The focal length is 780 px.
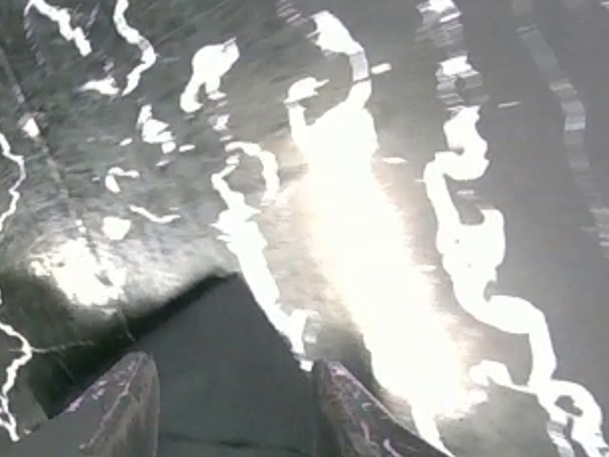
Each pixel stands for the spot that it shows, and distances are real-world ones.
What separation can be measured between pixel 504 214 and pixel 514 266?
0.018m

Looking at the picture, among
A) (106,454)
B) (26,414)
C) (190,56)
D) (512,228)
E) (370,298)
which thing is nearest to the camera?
(106,454)

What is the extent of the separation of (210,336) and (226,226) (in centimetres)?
3.3

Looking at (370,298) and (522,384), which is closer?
(370,298)

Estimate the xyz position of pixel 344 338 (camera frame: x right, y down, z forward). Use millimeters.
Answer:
(12, 35, 245)

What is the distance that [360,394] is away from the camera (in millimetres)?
122

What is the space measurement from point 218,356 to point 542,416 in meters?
0.122

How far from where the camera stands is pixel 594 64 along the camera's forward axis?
11.29 inches

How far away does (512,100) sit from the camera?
0.894 ft

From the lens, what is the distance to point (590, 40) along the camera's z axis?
286 millimetres

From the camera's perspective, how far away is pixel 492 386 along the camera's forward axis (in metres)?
0.268

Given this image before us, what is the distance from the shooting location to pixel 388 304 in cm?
25.2

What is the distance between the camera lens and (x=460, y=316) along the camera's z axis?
0.263 meters

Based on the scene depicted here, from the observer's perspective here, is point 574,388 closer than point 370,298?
No

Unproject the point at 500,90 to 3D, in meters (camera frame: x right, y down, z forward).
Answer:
(0.065, -0.046, 0.270)

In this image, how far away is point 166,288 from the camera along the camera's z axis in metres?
0.223

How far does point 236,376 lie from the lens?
231 millimetres

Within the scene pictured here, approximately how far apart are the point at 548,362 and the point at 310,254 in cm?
9.9

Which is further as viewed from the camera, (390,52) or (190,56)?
(390,52)

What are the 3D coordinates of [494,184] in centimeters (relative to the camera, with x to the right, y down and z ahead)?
(6.3, -1.4, 26.9)

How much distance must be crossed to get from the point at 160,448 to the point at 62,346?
4.2 cm

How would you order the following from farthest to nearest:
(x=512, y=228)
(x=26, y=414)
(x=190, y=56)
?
1. (x=512, y=228)
2. (x=190, y=56)
3. (x=26, y=414)

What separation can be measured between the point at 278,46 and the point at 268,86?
1.3 cm
